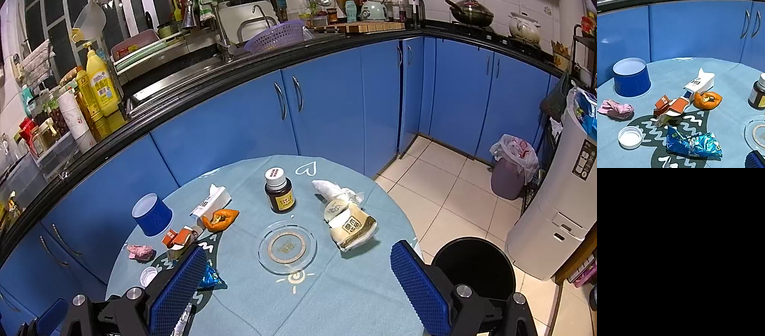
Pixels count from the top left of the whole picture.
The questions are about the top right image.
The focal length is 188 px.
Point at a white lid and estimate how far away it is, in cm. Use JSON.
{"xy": [631, 137], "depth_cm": 30.5}
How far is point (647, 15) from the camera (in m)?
0.403
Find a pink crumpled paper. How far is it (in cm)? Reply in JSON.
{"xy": [615, 109], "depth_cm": 31.9}
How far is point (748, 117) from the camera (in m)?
0.345
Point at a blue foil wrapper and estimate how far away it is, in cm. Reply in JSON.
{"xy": [693, 146], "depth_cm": 27.2}
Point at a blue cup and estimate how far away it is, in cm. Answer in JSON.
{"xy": [632, 77], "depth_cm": 35.6}
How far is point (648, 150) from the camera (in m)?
0.292
